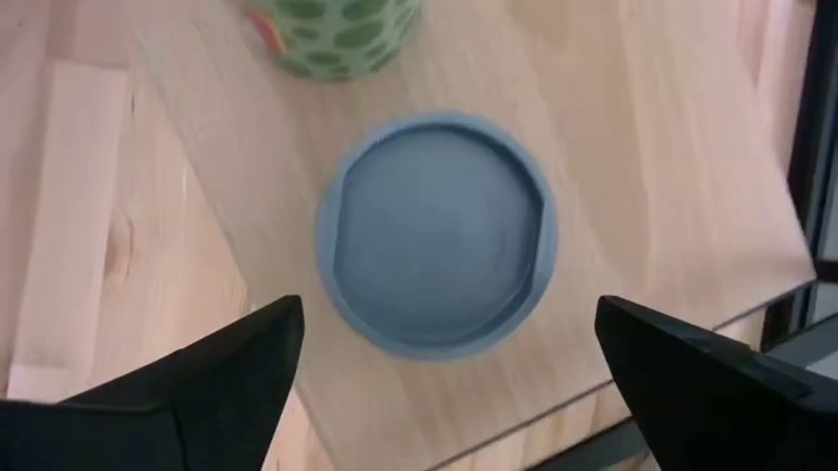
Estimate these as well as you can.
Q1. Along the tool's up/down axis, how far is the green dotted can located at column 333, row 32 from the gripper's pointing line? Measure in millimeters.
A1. up 67mm

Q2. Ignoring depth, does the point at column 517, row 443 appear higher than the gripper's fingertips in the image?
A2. no

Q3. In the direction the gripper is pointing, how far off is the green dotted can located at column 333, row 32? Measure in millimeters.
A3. ~19mm

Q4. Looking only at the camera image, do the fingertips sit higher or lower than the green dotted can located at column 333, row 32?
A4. lower

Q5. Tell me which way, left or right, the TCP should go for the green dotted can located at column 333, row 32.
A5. left

